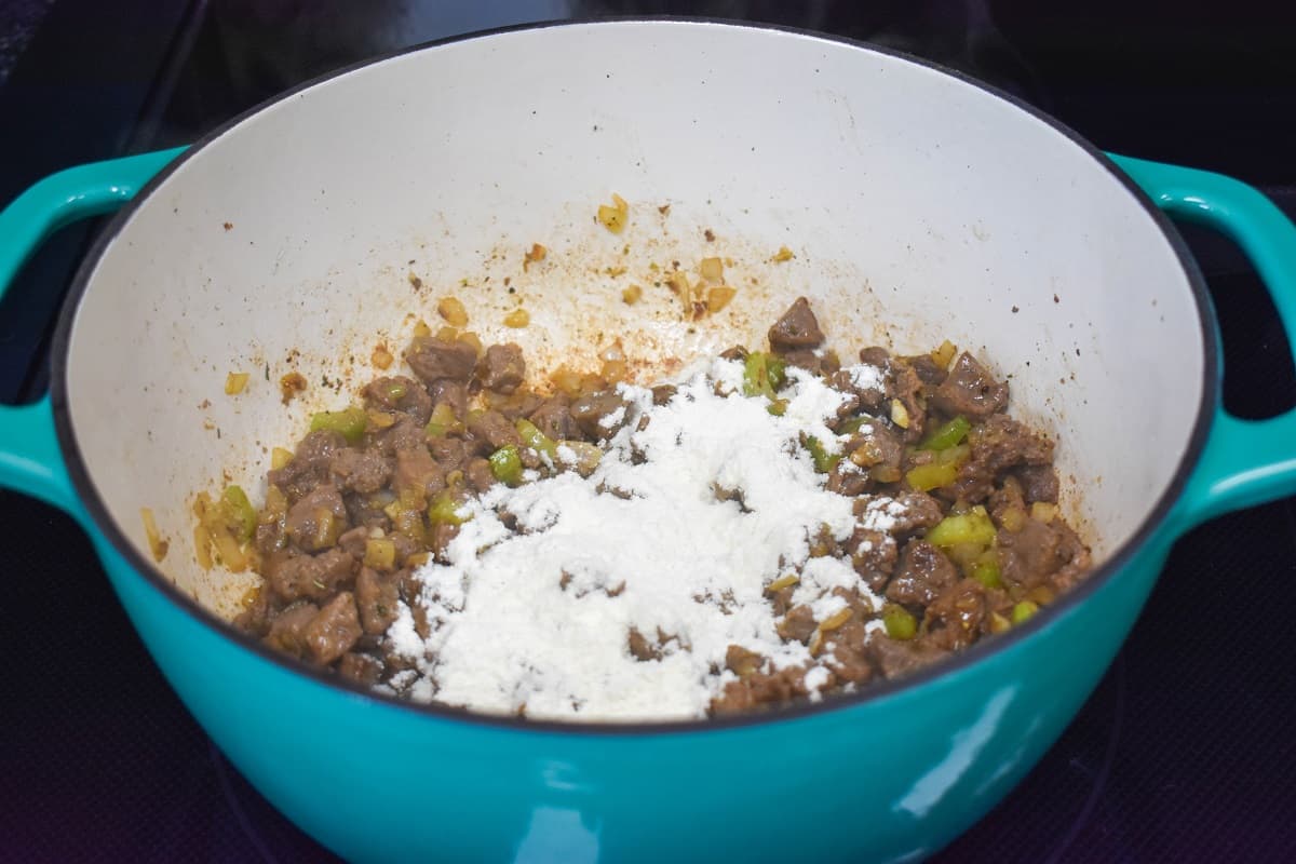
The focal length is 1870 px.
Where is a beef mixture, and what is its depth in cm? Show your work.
Location: (565, 421)
Endpoints: (202, 505), (1057, 512)
Size in pixels = √((1057 - 202)² + (512 - 505)²) = 855 px
True size ≈ 22.6 cm
Depth = focal length × true size / size in pixels = 1870 × 22.6 / 855 = 49.4 cm
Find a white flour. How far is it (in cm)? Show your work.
Location: (640, 563)
Endpoints: (410, 690), (838, 446)
Size in pixels = √((838 - 410)² + (690 - 446)²) = 493 px
True size ≈ 12.3 cm
Depth = focal length × true size / size in pixels = 1870 × 12.3 / 493 = 46.7 cm
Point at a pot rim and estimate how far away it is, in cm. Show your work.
Location: (704, 723)
Endpoints: (59, 442), (1212, 415)
Size in pixels = √((1212 - 59)² + (442 - 415)²) = 1153 px
True size ≈ 23.1 cm
Depth = focal length × true size / size in pixels = 1870 × 23.1 / 1153 = 37.5 cm
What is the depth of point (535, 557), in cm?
46.7
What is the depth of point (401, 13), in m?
0.588
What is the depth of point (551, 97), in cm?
51.8
